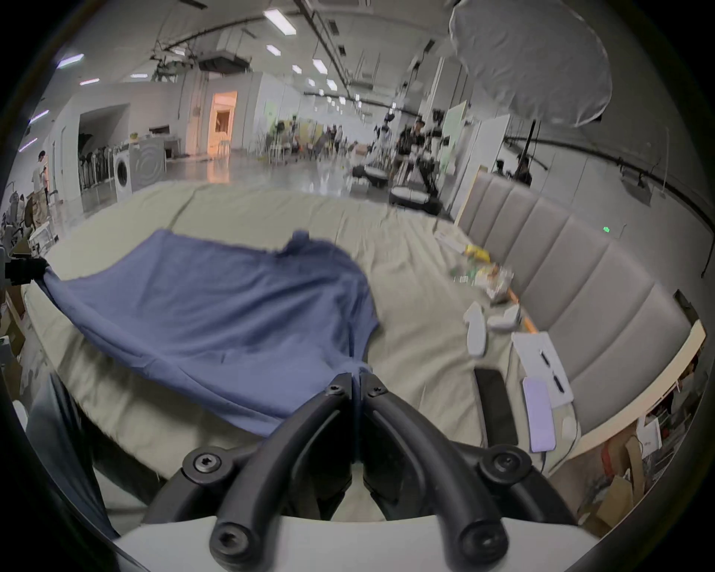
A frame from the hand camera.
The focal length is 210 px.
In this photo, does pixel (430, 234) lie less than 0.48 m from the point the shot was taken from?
no

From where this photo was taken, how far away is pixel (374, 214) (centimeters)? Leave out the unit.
87.8

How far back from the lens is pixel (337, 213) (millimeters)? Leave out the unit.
794

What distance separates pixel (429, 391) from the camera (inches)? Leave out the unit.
11.4

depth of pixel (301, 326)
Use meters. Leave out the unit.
0.343

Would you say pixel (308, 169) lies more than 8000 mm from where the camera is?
no

